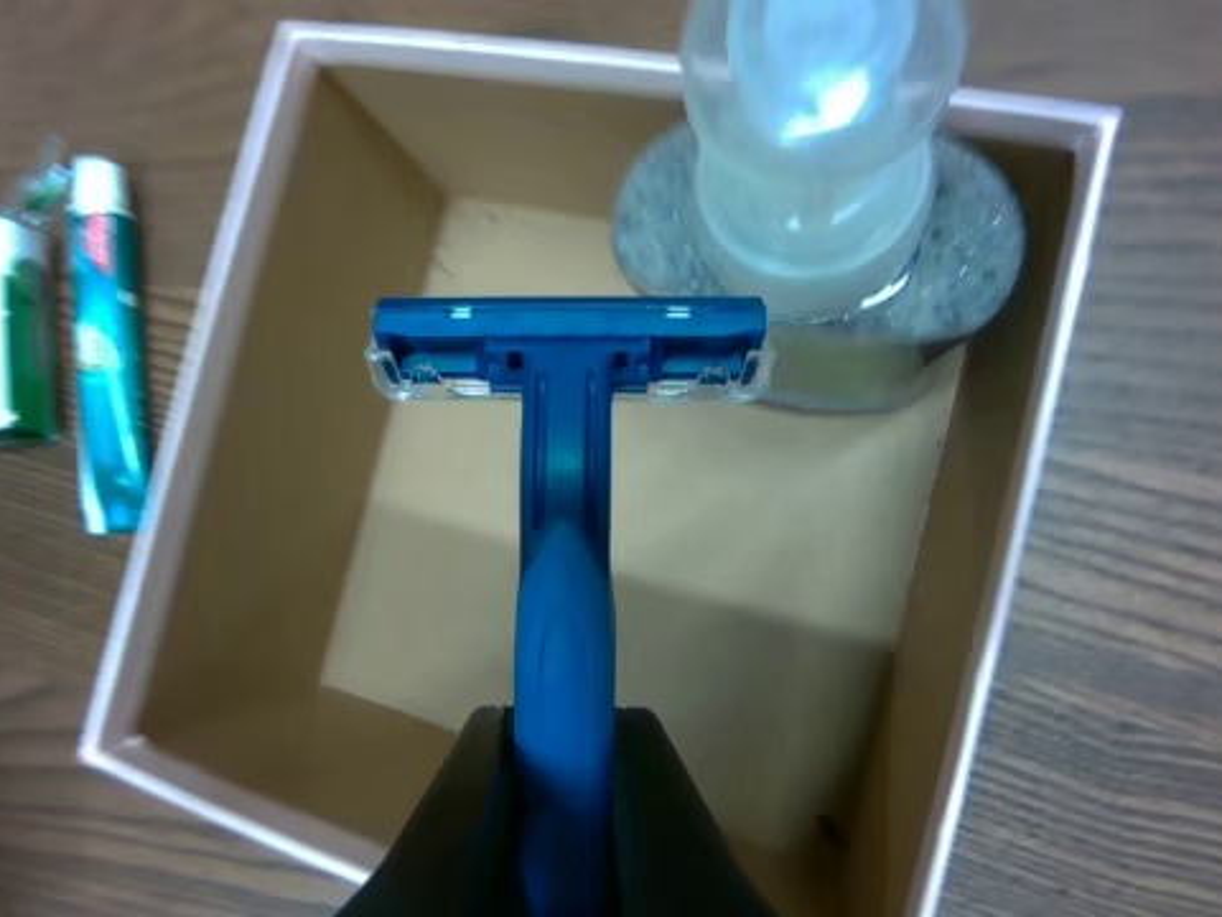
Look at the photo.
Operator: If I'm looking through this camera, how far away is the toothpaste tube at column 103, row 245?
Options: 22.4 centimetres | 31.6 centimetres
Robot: 31.6 centimetres
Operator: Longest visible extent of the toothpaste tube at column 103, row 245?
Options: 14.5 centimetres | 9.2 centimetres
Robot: 14.5 centimetres
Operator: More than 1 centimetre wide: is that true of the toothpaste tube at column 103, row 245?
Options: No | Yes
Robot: Yes
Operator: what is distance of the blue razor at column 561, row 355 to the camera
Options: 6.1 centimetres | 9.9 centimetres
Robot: 9.9 centimetres
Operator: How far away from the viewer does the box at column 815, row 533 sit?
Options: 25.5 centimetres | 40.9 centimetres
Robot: 25.5 centimetres
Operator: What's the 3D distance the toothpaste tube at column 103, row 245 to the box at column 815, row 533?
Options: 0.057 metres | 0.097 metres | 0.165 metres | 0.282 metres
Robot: 0.282 metres
